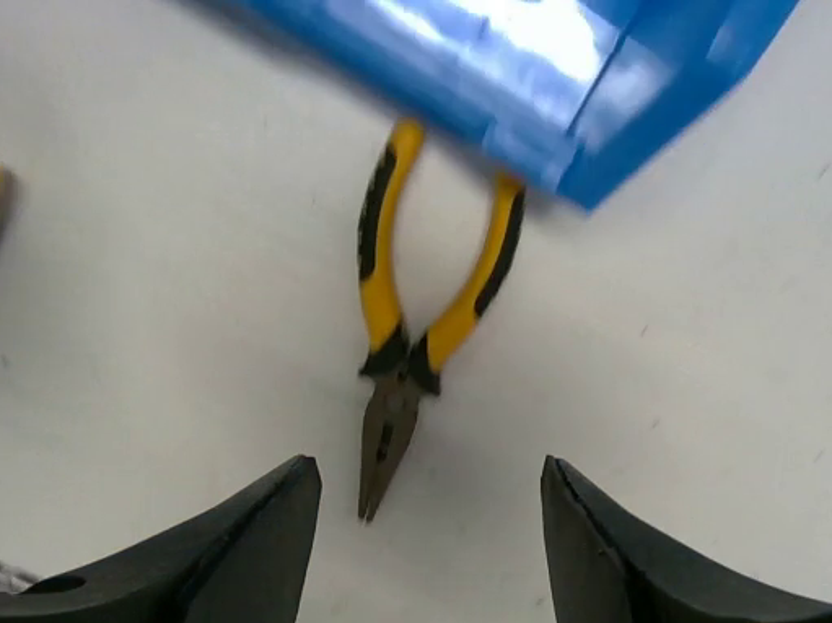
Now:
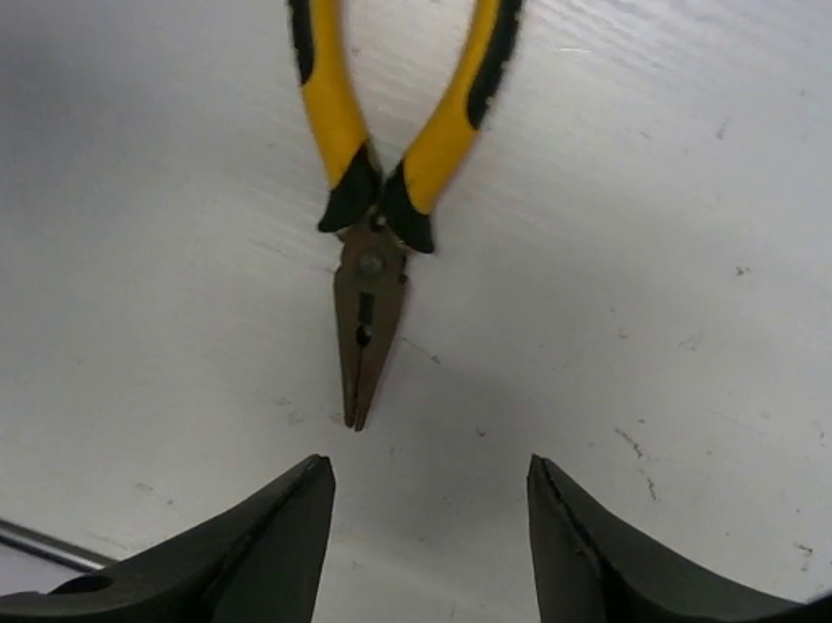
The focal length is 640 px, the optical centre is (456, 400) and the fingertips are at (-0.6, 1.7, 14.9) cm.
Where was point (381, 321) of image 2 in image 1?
[397, 443]
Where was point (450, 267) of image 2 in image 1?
[449, 406]
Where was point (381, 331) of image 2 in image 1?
[395, 450]
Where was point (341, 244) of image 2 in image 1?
[373, 386]
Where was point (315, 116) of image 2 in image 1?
[369, 304]
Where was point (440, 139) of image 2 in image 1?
[454, 322]
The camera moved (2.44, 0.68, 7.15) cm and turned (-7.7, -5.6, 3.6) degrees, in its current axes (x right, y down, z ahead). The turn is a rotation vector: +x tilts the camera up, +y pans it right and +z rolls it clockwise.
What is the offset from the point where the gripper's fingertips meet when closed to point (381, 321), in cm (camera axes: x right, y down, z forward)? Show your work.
Match in image 1: (397, 443)
Lens distortion: small
Corrected for the turn = (397, 443) rotated by (7.7, 5.6, -3.6) degrees = (460, 358)
Disparity in x = 460 − 381 = 79 px
Pixels from centre = 460 − 456 = 4 px
Depth = (focal length × move right − pixels from centre × move ahead) ÷ disparity = (640 × 2.44 − 4 × 7.15) ÷ 79 = (1561.6 − 28.6) ÷ 79 = 1533 ÷ 79 = 19.4 cm
Right of the camera = (x − centre x) × depth ÷ focal length = (381 − 456) × 19.4 ÷ 640 = -2.3 cm
Down from the camera = (y − centre y) × depth ÷ focal length = (321 − 400) × 19.4 ÷ 640 = -2.4 cm
From the fingertips = (right, down, depth) − fingertips = (-2.3, -2.4, 19.4) − (-0.6, 1.7, 14.9) = (-1.7, -4.1, 4.5) cm
Between the fingers? no
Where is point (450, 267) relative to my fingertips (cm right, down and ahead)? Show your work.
Match in image 1: (449, 406)
Lens distortion: small
Corrected for the turn = (449, 406) rotated by (7.7, 5.6, -3.6) degrees = (510, 318)
Disparity in x = 510 − 450 = 60 px
Pixels from centre = 510 − 456 = 54 px
Depth = (focal length × move right − pixels from centre × move ahead) ÷ disparity = (640 × 2.44 − 54 × 7.15) ÷ 60 = (1561.6 − 386.1) ÷ 60 = 1175.5 ÷ 60 = 19.6 cm
Right of the camera = (x − centre x) × depth ÷ focal length = (450 − 456) × 19.6 ÷ 640 = -0.2 cm
Down from the camera = (y − centre y) × depth ÷ focal length = (267 − 400) × 19.6 ÷ 640 = -4.1 cm
From the fingertips = (right, down, depth) − fingertips = (-0.2, -4.1, 19.6) − (-0.6, 1.7, 14.9) = (0.4, -5.8, 4.7) cm
Between the fingers? no
